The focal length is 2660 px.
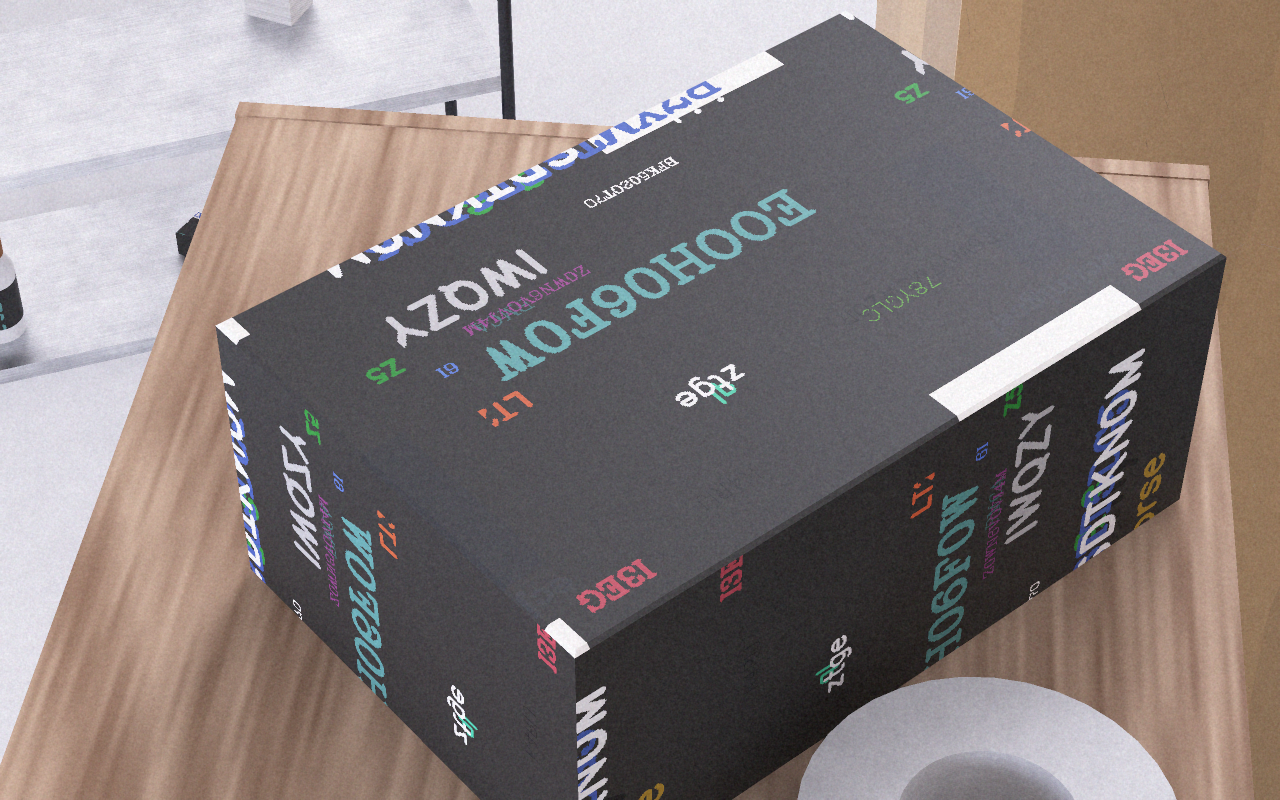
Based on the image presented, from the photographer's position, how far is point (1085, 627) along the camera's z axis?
0.514 metres

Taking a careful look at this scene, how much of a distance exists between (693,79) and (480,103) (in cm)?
21.2

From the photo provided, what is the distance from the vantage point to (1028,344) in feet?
1.560

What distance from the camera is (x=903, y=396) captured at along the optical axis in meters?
0.466

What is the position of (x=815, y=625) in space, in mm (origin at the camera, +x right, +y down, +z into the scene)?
(31, 40, 467)

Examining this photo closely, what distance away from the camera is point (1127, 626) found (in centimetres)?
51.4

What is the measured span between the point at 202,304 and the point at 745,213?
0.142m

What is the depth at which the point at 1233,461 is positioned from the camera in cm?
138.6

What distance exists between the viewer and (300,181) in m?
0.615

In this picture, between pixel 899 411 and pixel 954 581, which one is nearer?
pixel 899 411

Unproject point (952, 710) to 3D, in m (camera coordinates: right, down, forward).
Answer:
(0.056, 0.055, 0.473)

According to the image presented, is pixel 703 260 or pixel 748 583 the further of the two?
pixel 703 260

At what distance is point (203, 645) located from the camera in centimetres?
51.0

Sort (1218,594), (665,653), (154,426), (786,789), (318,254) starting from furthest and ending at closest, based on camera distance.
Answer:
(318,254) → (154,426) → (1218,594) → (786,789) → (665,653)

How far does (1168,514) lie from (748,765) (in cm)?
11.2

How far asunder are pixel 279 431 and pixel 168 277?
193.5cm

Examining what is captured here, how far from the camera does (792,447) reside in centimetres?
45.6
